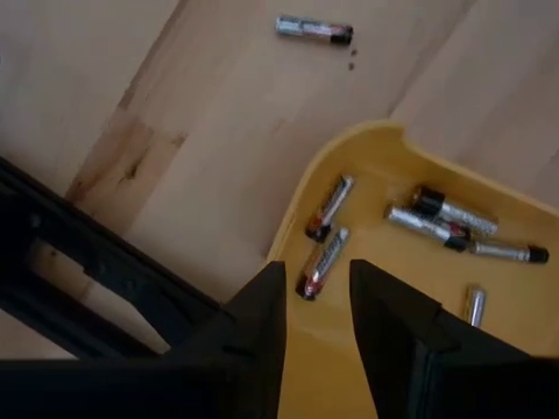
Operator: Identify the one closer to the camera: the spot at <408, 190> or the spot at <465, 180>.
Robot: It's the spot at <465, 180>.
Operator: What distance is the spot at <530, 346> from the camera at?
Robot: Maybe 0.235 m.
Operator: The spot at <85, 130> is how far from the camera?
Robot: Somewhere near 0.231 m.
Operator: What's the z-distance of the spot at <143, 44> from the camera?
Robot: 0.220 m or so.
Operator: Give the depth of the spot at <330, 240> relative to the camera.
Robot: Estimated at 0.228 m.
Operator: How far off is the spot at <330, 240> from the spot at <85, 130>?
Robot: approx 0.164 m
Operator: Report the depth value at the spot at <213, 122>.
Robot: I'd estimate 0.226 m.
